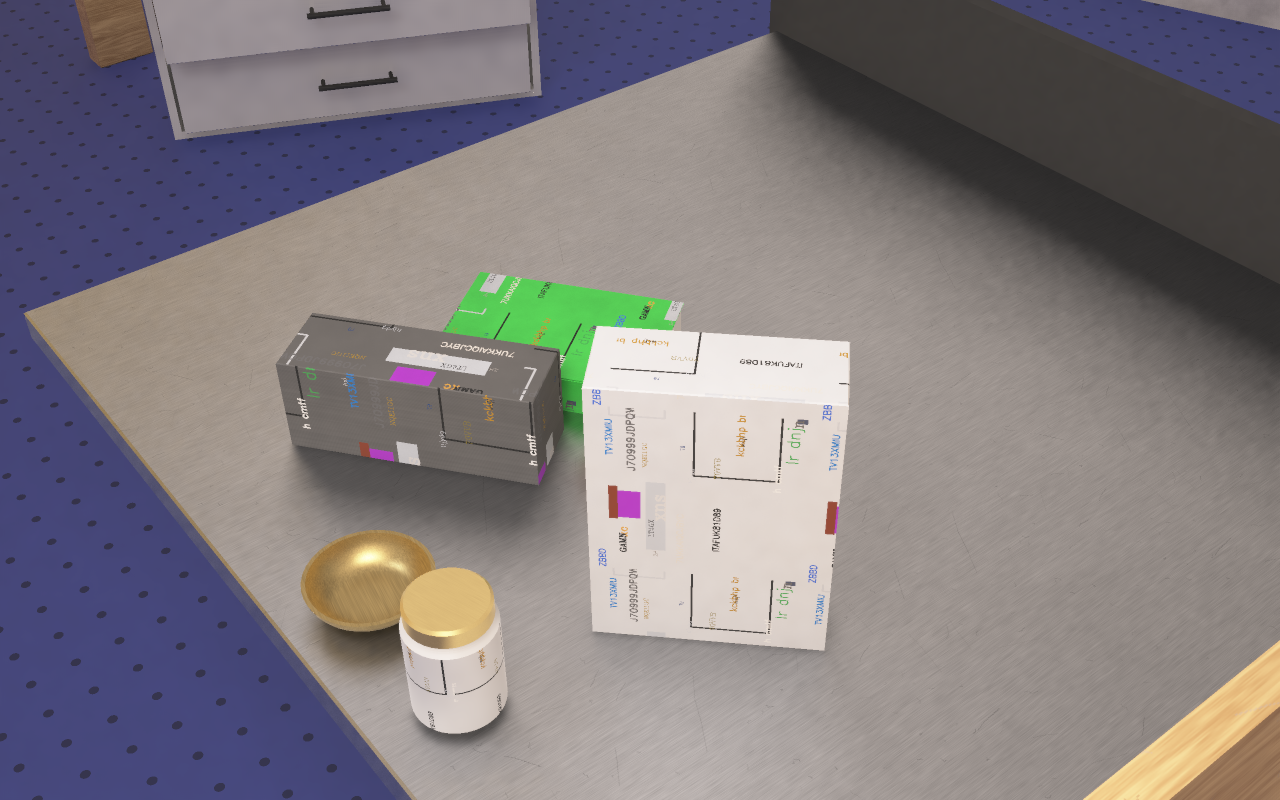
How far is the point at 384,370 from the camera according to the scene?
3.638 feet

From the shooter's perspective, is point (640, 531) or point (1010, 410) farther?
point (1010, 410)

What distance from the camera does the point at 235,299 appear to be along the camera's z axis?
52.09 inches

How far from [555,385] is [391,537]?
173 millimetres

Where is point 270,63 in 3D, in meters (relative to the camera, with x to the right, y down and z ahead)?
(-0.692, -0.630, 2.794)

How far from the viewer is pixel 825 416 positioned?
0.872 metres

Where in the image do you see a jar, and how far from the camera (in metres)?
(453,650), 0.898 metres

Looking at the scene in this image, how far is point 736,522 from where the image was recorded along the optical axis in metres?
0.934

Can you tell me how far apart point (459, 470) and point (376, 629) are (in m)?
0.178

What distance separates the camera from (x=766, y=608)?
38.55 inches

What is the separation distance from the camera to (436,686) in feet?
2.998

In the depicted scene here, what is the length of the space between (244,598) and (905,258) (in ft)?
2.171

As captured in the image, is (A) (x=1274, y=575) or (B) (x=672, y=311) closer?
(A) (x=1274, y=575)

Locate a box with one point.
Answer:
(713, 484)

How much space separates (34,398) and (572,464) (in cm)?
139.6

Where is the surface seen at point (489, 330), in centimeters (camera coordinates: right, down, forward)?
(-12.4, -5.7, 122.8)

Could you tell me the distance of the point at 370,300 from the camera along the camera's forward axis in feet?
4.330

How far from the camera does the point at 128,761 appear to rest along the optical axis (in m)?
1.724
